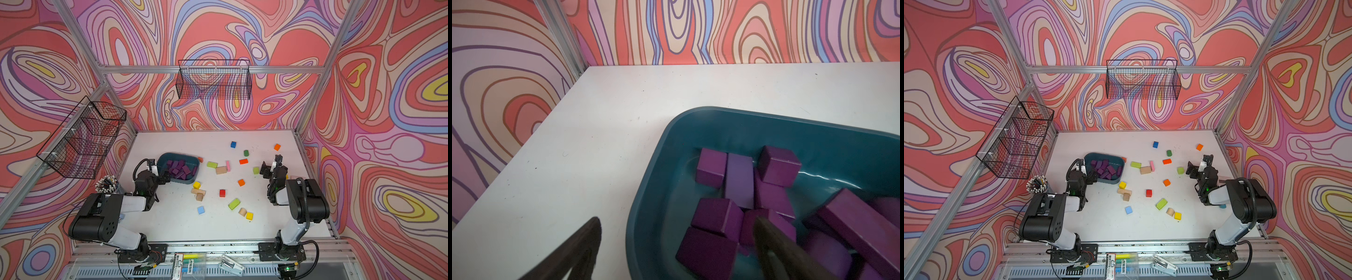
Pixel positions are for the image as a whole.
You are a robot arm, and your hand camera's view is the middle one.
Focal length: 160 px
### What is the projected distance from the fingertips to the purple bricks seen at x=716, y=216 along the approach direction (centimeters)? Roughly is fine. Write numbers in words.
four centimetres

### Which way to the purple bricks seen at x=716, y=216 from the tool tip, left or right?
right

